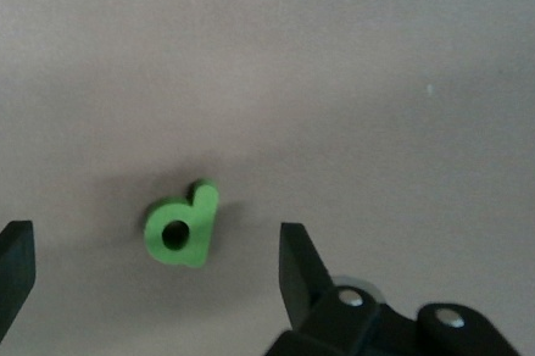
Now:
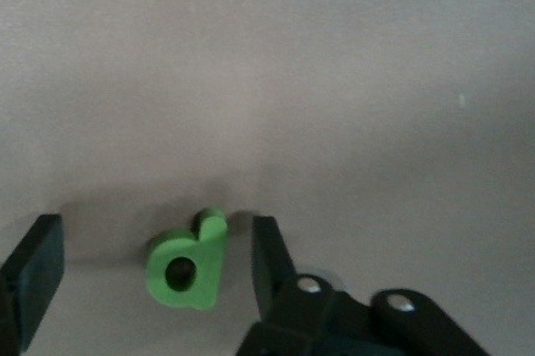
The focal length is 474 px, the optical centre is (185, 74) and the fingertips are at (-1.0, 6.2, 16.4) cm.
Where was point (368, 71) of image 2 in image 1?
[347, 61]
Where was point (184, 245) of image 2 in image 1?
[180, 210]
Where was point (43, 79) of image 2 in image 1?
[59, 59]
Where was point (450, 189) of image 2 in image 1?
[416, 168]
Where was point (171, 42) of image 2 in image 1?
[173, 29]
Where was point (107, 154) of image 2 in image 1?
[114, 128]
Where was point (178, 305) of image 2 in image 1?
[172, 263]
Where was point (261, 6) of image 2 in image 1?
[254, 1]
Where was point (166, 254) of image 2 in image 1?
[163, 217]
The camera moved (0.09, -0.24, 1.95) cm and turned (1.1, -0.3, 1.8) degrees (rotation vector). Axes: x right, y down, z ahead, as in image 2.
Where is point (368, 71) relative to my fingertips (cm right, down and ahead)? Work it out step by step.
Same point in image 1: (347, 61)
Lens distortion: small
Without the rotation = (347, 61) rotated by (-1.1, 0.3, -1.8) degrees = (349, 65)
Parallax in x = 349 − 368 = -19 px
Pixels from centre = 349 − 185 = 164 px
Depth = (focal length × move right − pixels from centre × move ahead) ÷ parallax = (474 × 0.09 − 164 × 1.95) ÷ (-19) = (42.66 − 319.8) ÷ (-19) = -277.14 ÷ (-19) = 14.6 cm
Right of the camera = (x − centre x) × depth ÷ focal length = (368 − 185) × 14.6 ÷ 474 = 5.6 cm
Down from the camera = (y − centre y) × depth ÷ focal length = (71 − 74) × 14.6 ÷ 474 = -0.1 cm
From the fingertips = (right, down, depth) − fingertips = (5.6, -0.1, 14.6) − (-1.0, 6.2, 16.4) = (6.6, -6.3, -1.8) cm
Would closing now pinch that exact spot? no
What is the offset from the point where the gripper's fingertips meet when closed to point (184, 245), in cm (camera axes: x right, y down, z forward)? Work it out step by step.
Same point in image 1: (180, 210)
Lens distortion: small
Without the rotation = (180, 210) rotated by (-1.1, 0.3, -1.8) degrees = (187, 220)
Parallax in y = 220 − 245 = -25 px
Pixels from centre = 220 − 74 = 146 px
Depth = (focal length × move down − pixels from centre × move ahead) ÷ parallax = (474 × (-0.24) − 146 × 1.95) ÷ (-25) = (-113.76 − 284.7) ÷ (-25) = -398.46 ÷ (-25) = 15.9 cm
Right of the camera = (x − centre x) × depth ÷ focal length = (184 − 185) × 15.9 ÷ 474 = 0.0 cm
Down from the camera = (y − centre y) × depth ÷ focal length = (245 − 74) × 15.9 ÷ 474 = 5.7 cm
From the fingertips = (right, down, depth) − fingertips = (0.0, 5.7, 15.9) − (-1.0, 6.2, 16.4) = (1.0, -0.5, -0.5) cm
Would closing now pinch that exact spot? yes
